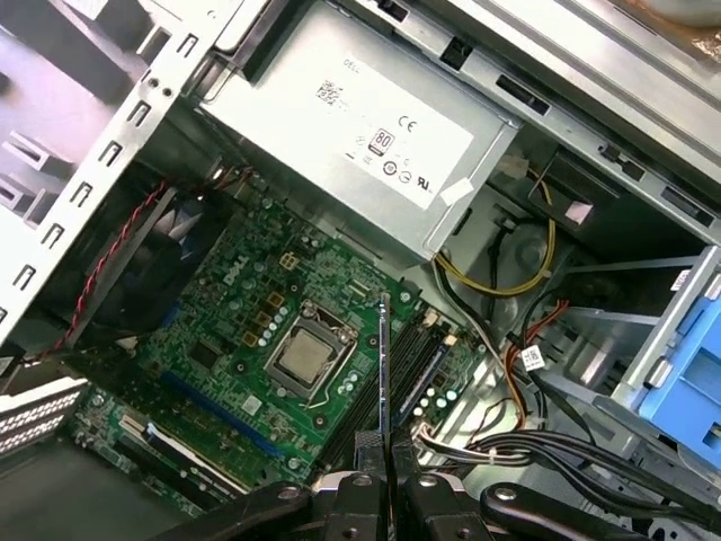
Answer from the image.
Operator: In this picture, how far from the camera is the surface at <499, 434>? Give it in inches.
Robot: The depth is 11.6 in.
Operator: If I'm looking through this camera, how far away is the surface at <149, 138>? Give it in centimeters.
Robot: Somewhere near 20.0 cm.
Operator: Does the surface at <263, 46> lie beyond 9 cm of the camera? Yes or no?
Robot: Yes.
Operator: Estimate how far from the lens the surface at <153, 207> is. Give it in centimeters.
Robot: About 21.3 cm.
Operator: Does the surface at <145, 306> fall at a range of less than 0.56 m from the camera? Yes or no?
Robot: Yes.
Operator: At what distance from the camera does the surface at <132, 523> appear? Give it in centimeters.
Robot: It's roughly 31.1 cm from the lens.
